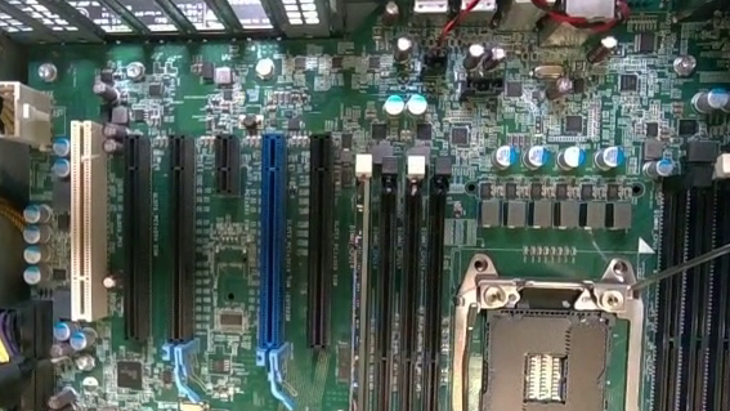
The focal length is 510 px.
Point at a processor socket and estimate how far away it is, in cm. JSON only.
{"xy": [546, 375], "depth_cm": 21.3}
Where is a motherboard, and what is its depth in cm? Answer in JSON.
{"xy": [229, 103], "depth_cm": 22.2}
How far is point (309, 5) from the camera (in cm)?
18.7
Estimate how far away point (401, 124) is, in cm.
21.5
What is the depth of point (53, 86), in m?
0.229
